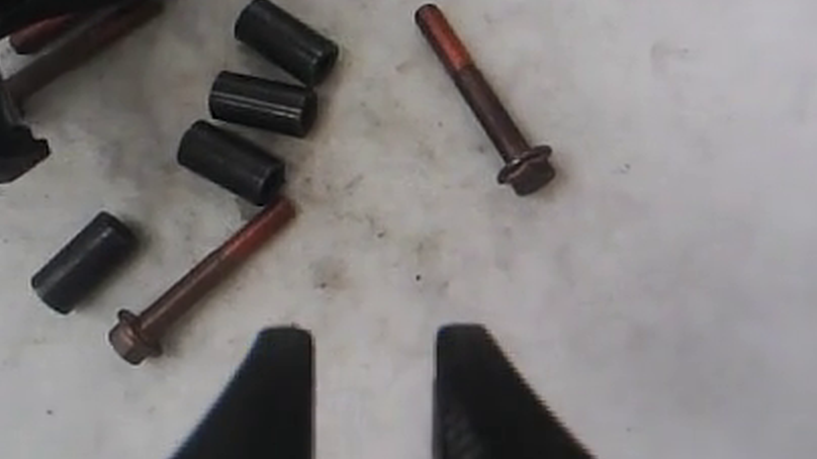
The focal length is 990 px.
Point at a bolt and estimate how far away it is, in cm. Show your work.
Pixel: (136, 338)
Endpoints: (119, 354), (265, 208)
Size in pixels = √((265 − 119)² + (354 − 208)²) = 206 px
Actual size ≈ 6.8 cm
Depth = focal length × actual size / size in pixels = 990 × 6.8 / 206 = 32.7 cm
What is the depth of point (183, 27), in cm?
36.9
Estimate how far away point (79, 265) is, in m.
0.339
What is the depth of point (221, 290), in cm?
34.5
